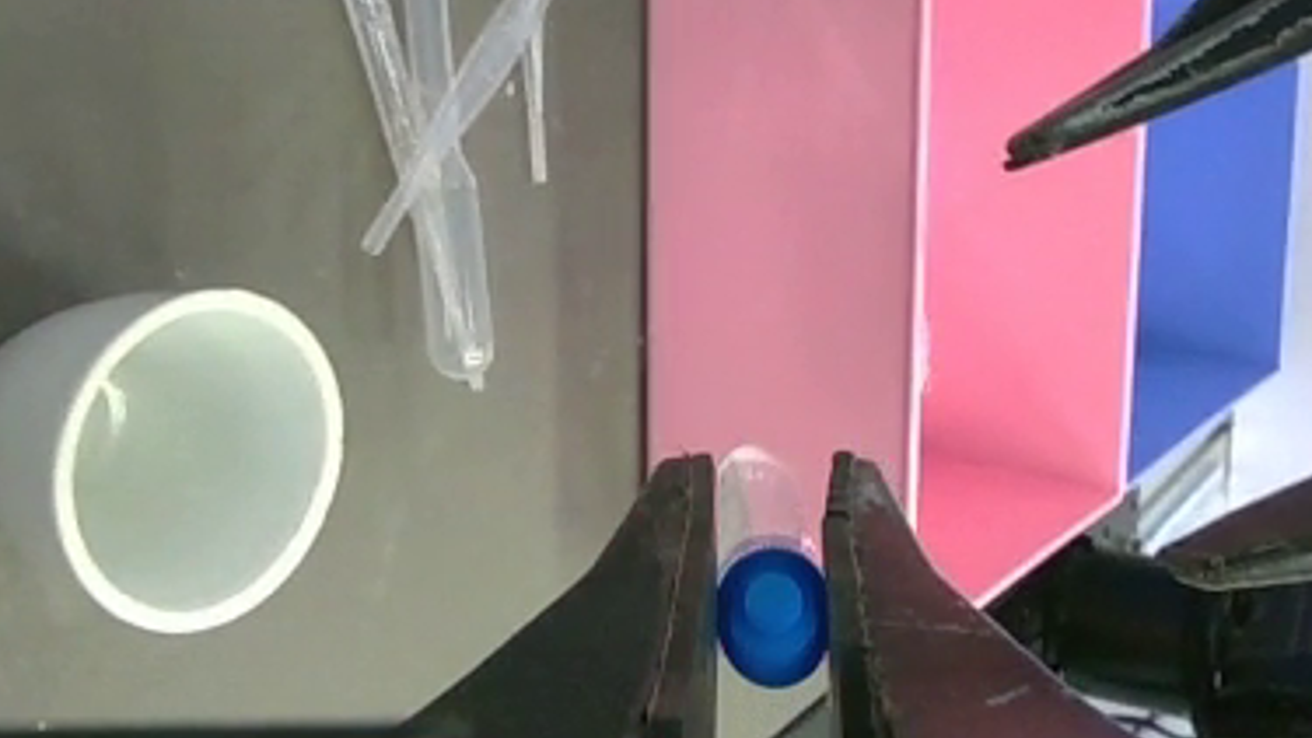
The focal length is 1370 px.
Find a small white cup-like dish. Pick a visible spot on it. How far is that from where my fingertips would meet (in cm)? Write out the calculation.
Where the fingertips would meet: at (775, 493), depth: about 14.9 cm
Small white cup-like dish: at (155, 438), depth: about 20.0 cm
Ahead = object depth - fingertip depth = 20.0 - 14.9 = 5.1 cm
Right of the fingertips: about -9.1 cm
Down from the fingertips: about -0.1 cm
Straight-line distance = sqrt(ahead^2 + right^2 + down^2) = sqrt(5.1^2 + (-9.1)^2 + (-0.1)^2) = 10.4 cm
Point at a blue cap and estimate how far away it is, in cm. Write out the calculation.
Pixel: (767, 592)
Edge pixels: (773, 547), (773, 687)
Apparent size = 687 - 547 = 140 px
Physical size: about 1.3 cm
Distance = focal length * physical size / apparent size = 1370 * 1.3 / 140 = 12.7 cm
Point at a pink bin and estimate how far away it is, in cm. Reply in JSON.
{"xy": [876, 295], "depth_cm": 28.7}
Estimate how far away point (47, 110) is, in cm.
19.5
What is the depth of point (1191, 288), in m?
0.615
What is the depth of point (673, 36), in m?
0.307
